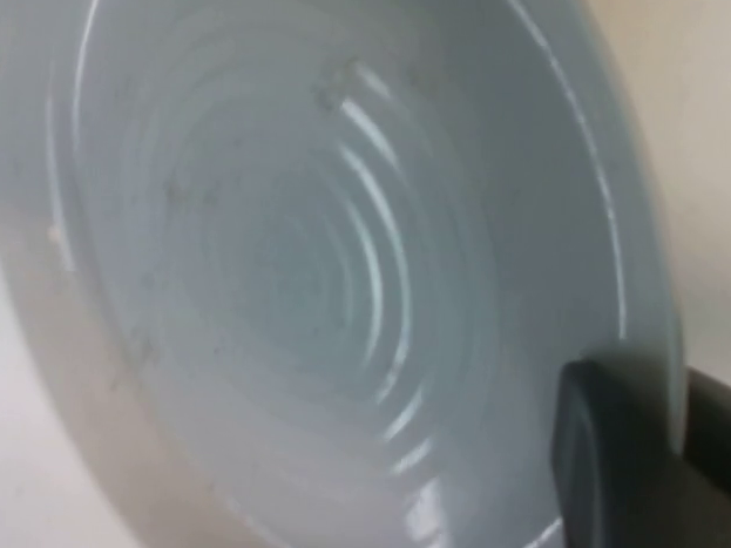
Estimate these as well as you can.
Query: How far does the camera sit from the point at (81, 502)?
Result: Around 10.0 inches.
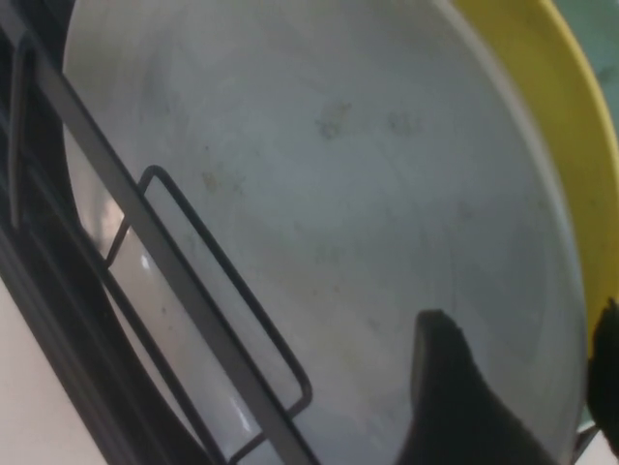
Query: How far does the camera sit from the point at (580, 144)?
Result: Around 4.8 inches.
